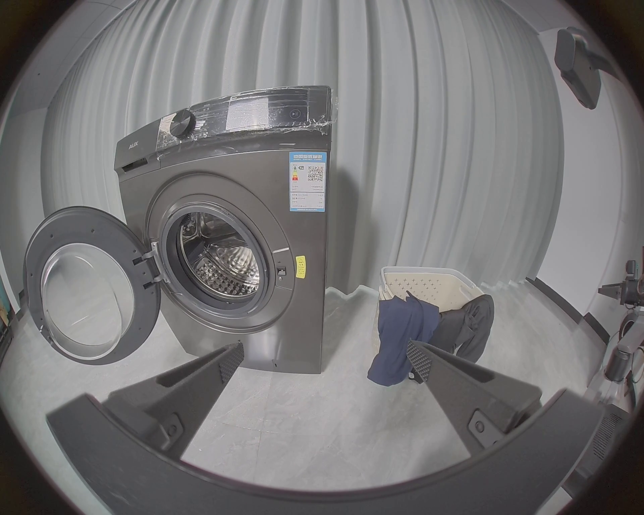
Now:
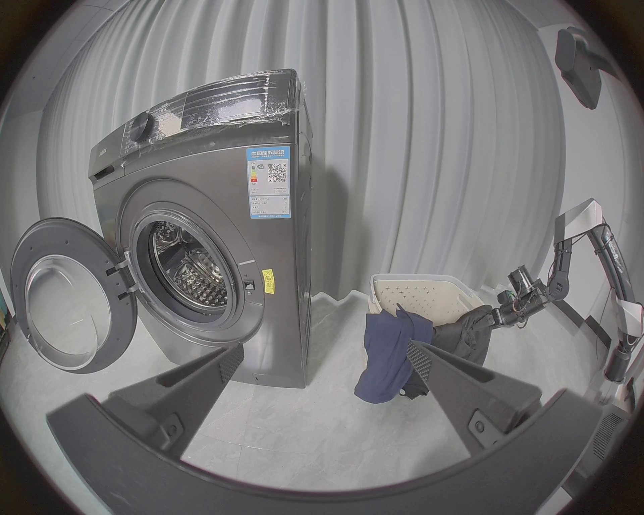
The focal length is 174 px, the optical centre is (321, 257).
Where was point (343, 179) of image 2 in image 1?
[354, 179]
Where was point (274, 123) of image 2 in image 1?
[315, 132]
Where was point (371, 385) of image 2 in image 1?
[384, 367]
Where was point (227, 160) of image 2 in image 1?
[271, 160]
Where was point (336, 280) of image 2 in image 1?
[345, 275]
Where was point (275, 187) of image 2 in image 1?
[313, 185]
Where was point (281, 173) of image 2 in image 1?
[318, 174]
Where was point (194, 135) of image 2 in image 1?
[240, 136]
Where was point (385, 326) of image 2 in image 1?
[397, 310]
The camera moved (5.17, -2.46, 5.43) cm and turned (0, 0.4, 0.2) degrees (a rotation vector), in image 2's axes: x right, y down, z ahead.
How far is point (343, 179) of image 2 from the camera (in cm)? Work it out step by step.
Match in image 1: (354, 179)
Lens distortion: small
Without the rotation = (354, 179) rotated by (0, -0.4, -0.2) degrees = (352, 179)
Parallax in x = 352 − 343 = 9 px, too small to triangulate
Estimated depth ≈ 72.0 cm
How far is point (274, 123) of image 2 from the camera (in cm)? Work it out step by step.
Match in image 1: (315, 132)
Lens distortion: too large to triangulate
Estimated depth ≈ 20.4 cm
